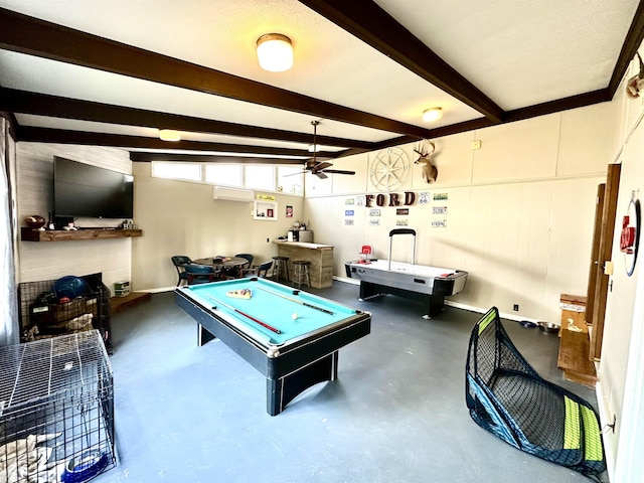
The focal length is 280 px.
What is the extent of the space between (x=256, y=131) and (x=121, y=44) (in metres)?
2.24

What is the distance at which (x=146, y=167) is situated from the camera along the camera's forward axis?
5676mm

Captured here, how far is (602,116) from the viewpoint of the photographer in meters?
3.76

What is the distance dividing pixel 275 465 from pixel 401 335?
255cm

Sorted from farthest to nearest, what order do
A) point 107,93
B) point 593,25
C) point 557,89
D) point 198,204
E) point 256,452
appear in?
point 198,204 → point 557,89 → point 107,93 → point 593,25 → point 256,452

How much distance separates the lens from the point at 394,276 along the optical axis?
488 centimetres

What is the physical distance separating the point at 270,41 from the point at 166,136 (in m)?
2.63

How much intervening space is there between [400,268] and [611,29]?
12.7 feet

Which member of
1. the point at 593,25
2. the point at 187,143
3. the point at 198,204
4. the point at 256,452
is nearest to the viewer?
the point at 256,452

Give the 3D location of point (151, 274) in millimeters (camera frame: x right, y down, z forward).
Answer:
(-3650, 700, 5891)

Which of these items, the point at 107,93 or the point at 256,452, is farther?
the point at 107,93

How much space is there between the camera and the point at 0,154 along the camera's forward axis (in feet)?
8.04

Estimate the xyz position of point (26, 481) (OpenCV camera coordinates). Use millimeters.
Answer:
(-1722, 1400, 1605)

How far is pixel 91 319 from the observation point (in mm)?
3500

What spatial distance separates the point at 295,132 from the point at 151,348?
13.1 feet

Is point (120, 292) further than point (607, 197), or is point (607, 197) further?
point (120, 292)

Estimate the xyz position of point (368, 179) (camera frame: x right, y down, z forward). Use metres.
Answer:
(1.14, -1.51, 6.73)

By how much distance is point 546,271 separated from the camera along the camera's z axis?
4.30m

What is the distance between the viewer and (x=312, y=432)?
211cm

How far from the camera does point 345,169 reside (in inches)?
286

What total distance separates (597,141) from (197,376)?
19.3 ft

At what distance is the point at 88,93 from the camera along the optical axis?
292 cm

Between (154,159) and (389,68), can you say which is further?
(154,159)
